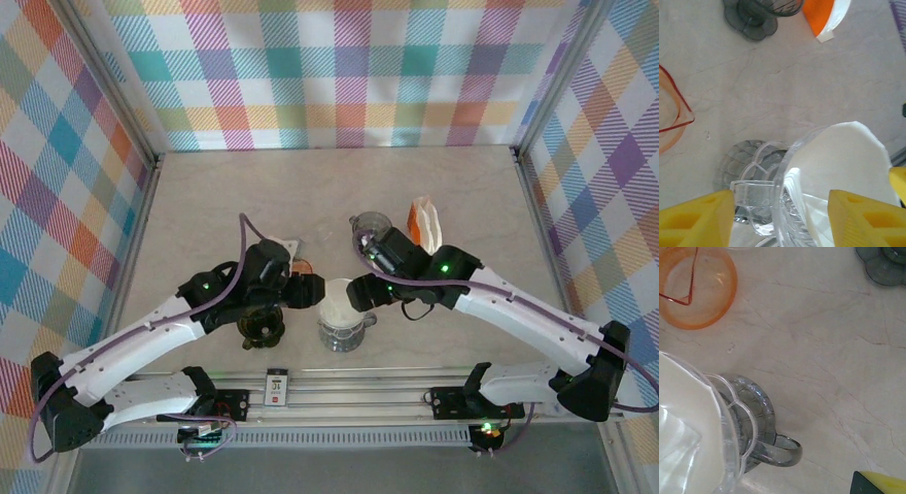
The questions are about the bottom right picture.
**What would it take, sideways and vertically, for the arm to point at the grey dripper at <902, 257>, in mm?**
right: 149 / up: 78

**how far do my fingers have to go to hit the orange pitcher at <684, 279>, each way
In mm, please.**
left: 82 / up: 54 / forward: 269

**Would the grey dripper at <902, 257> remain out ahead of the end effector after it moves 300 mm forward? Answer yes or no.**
no

